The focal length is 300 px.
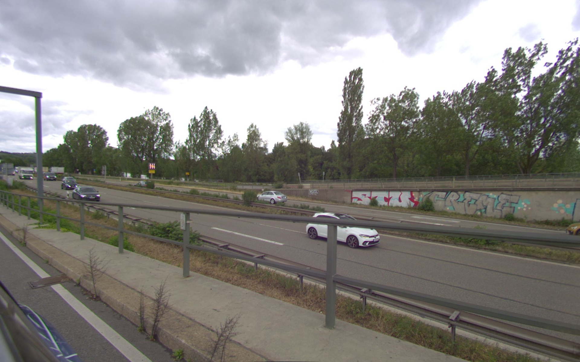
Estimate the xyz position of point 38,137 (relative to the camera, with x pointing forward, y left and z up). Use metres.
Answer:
(19.19, 15.70, 2.63)

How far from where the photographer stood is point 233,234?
17.8m

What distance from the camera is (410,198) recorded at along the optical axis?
3278 centimetres

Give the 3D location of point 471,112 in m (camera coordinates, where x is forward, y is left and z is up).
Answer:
(39.58, -24.41, 8.58)

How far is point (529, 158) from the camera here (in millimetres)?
39094

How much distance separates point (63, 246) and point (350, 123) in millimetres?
48101

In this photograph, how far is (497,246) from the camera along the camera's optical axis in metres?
15.6

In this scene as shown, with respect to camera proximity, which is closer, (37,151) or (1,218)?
(1,218)

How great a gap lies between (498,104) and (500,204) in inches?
421

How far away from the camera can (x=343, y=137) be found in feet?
177

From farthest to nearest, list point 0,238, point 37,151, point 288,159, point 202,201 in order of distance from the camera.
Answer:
point 288,159
point 202,201
point 37,151
point 0,238

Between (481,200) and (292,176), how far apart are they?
45982 millimetres

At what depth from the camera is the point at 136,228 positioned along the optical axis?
16069mm

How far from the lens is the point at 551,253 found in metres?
13.9

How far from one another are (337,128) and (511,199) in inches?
1235

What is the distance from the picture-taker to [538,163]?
128ft

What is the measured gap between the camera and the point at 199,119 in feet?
255

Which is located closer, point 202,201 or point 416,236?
point 416,236

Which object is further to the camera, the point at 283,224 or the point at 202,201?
the point at 202,201

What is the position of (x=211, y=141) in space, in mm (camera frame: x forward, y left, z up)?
(75611, 18626, 9392)

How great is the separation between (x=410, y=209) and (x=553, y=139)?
21.7 meters

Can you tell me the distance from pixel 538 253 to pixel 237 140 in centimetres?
6908

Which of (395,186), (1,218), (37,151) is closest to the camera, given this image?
(1,218)
